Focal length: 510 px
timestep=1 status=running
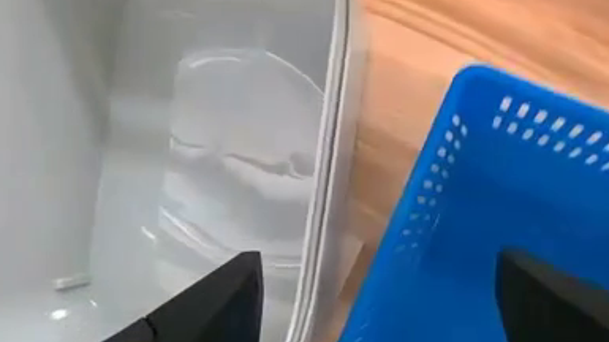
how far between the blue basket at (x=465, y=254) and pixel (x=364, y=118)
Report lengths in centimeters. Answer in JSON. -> {"estimate_cm": 8.4}
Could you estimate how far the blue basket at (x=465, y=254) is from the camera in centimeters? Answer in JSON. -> {"estimate_cm": 24.4}
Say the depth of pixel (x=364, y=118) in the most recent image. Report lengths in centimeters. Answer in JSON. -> {"estimate_cm": 26.1}
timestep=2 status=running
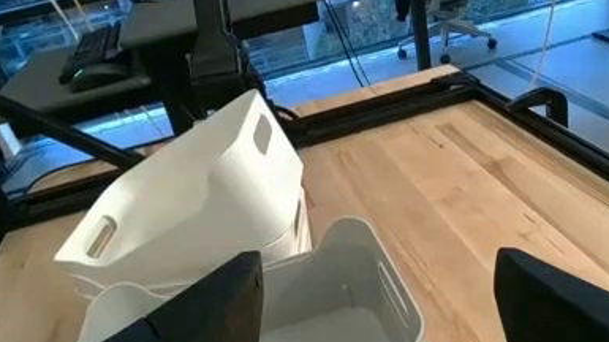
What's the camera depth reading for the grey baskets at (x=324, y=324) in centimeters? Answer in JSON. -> {"estimate_cm": 39.5}
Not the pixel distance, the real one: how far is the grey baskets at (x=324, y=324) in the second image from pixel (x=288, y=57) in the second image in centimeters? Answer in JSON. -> {"estimate_cm": 329.5}
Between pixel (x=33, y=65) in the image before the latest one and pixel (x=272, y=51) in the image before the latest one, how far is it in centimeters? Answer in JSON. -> {"estimate_cm": 11.8}
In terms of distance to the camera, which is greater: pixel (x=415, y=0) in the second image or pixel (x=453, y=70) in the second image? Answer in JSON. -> {"estimate": "pixel (x=415, y=0) in the second image"}
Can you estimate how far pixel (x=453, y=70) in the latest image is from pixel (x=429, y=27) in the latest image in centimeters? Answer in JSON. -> {"estimate_cm": 281.2}
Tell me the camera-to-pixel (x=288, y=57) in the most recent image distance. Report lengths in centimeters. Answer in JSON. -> {"estimate_cm": 356.4}
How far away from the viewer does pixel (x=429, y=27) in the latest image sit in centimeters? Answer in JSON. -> {"estimate_cm": 354.4}
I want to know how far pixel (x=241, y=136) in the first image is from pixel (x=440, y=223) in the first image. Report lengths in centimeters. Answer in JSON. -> {"estimate_cm": 11.4}
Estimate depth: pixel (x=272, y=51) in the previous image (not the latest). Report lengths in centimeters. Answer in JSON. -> {"estimate_cm": 27.5}
